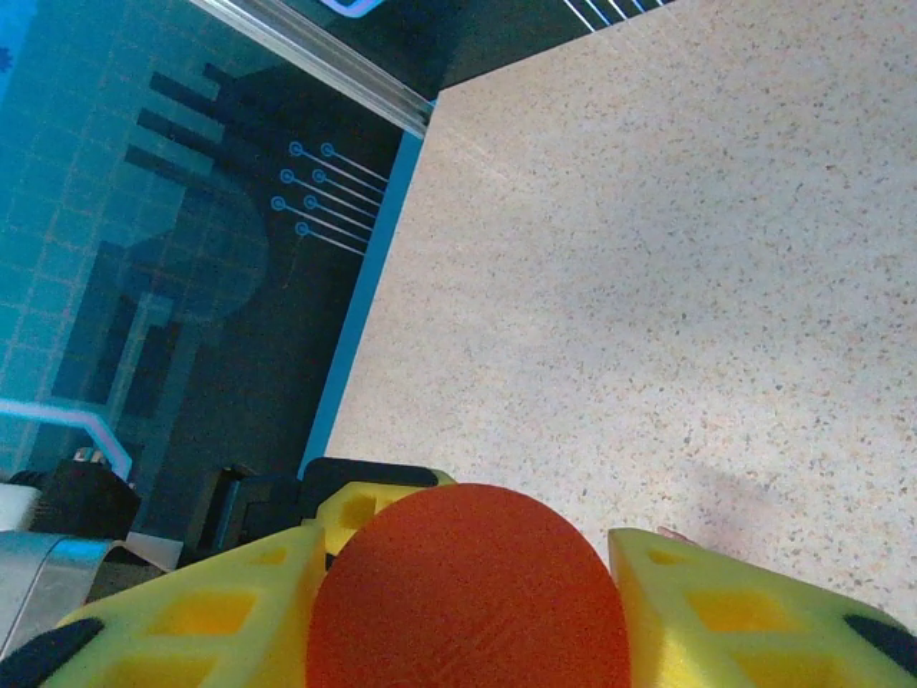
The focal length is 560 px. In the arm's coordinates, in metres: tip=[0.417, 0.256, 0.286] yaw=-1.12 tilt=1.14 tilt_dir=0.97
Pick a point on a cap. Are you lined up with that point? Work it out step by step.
Cap: at (464, 595)
Where the gripper would land if lowered straight down: (468, 558)
Error right in the picture: about 0.007 m
Error up in the picture: about -0.007 m
Picture right, in the arm's axes = (cos(yaw), sin(yaw)) = (cos(-1.12), sin(-1.12)) = (0.436, -0.900)
Picture up, in the arm's axes = (-sin(yaw), cos(yaw)) = (0.900, 0.436)
Move = error right * picture right + error up * picture up = 0.007 * (0.436, -0.900) + (-0.007) * (0.900, 0.436) = (-0.003, -0.009) m
Goal = tip + move = (0.417, 0.256) + (-0.003, -0.009) = (0.414, 0.247) m
Distance to move = sqrt((-0.003)^2 + (-0.009)^2) = 0.009 m
Lined up (within 0.02 m)? 0.009 < 0.02, so yes
